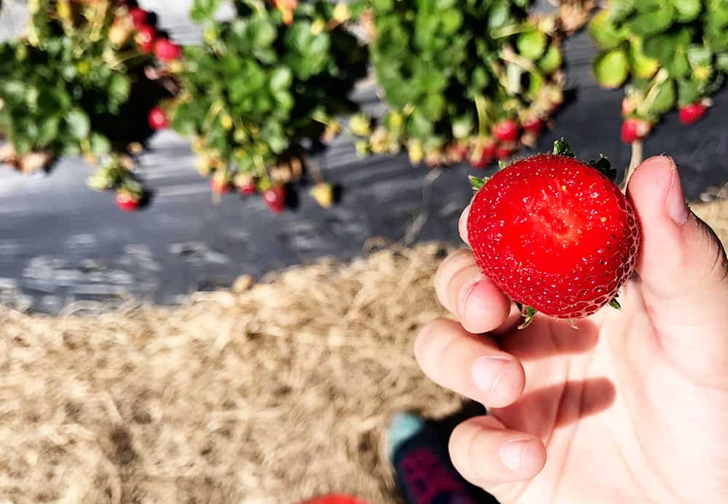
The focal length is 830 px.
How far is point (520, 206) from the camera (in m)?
0.171
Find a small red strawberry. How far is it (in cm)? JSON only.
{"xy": [555, 234], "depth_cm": 16.8}
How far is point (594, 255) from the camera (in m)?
0.166
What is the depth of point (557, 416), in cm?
21.8
